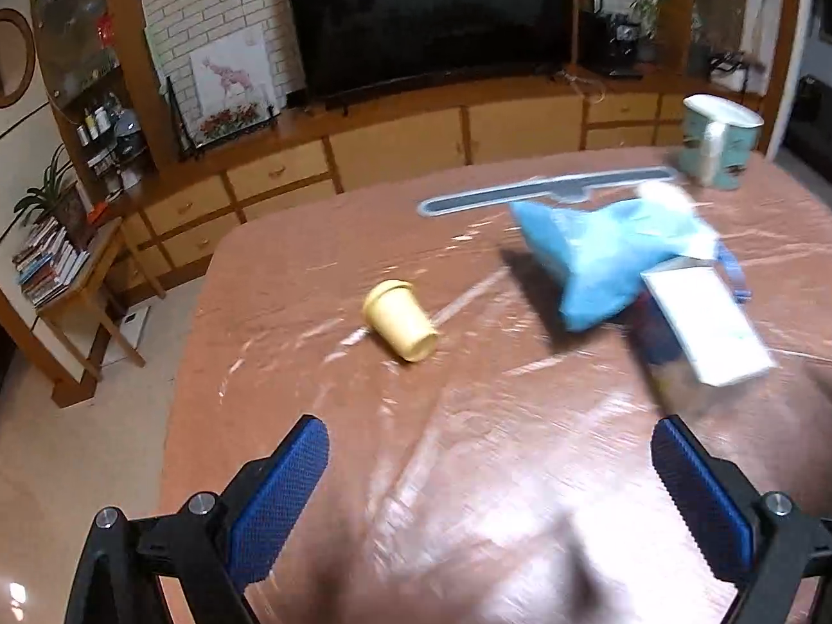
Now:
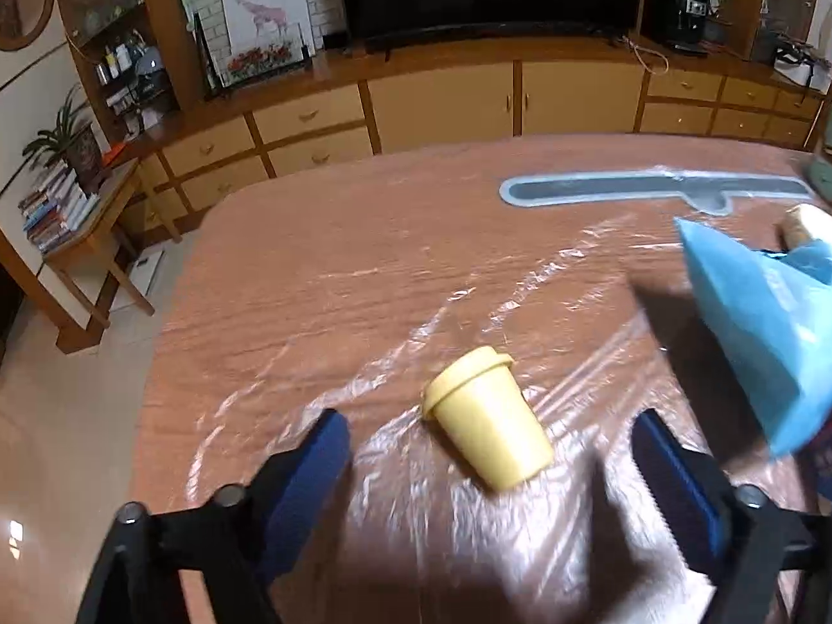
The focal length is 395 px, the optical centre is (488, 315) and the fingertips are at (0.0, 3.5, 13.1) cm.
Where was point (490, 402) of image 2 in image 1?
[394, 305]
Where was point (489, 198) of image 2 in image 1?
[411, 213]
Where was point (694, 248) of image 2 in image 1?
[518, 215]
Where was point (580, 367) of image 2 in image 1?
[461, 297]
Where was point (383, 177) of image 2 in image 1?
[338, 211]
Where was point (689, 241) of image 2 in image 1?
[515, 211]
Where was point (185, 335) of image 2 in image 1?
[209, 319]
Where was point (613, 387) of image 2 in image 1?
[482, 306]
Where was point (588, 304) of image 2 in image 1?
[470, 265]
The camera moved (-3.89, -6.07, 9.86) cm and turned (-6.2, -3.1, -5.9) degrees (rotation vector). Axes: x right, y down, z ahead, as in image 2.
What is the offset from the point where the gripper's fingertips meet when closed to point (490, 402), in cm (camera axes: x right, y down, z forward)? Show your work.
Same point in image 1: (394, 305)
Lens distortion: small
Without the rotation = (394, 305) rotated by (6.2, 3.1, 5.9) degrees = (419, 254)
Shift in y = 254 - 402 = -148 px
Pixels from centre = 254 - 315 = -61 px
Depth = (focal length × move down - pixels from centre × move ahead) / shift = (395 × (-6.07) - (-61) × 9.86) / (-148) = (-2397.65 - (-601.46)) / (-148) = -1796.19 / (-148) = 12.1 cm
Right of the camera = (x - centre x) × depth / focal length = (490 - 488) × 12.1 / 395 = 0.1 cm
Down from the camera = (y - centre y) × depth / focal length = (402 - 315) × 12.1 / 395 = 2.7 cm
Offset = (right, down, depth) - fingertips = (0.1, 2.7, 12.1) - (0.0, 3.5, 13.1) = (0.1, -0.8, -1.0) cm
Between the fingers? yes
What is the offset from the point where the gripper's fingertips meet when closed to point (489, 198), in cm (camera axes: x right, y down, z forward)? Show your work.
Same point in image 1: (411, 213)
Lens distortion: too large to triangulate
Depth ≈ 22.0 cm
Right of the camera ≈ 0.1 cm
Down from the camera ≈ -6.7 cm
Offset = (right, down, depth) - fingertips = (0.1, -6.7, 22.0) - (0.0, 3.5, 13.1) = (0.1, -10.2, 8.9) cm
Between the fingers? no
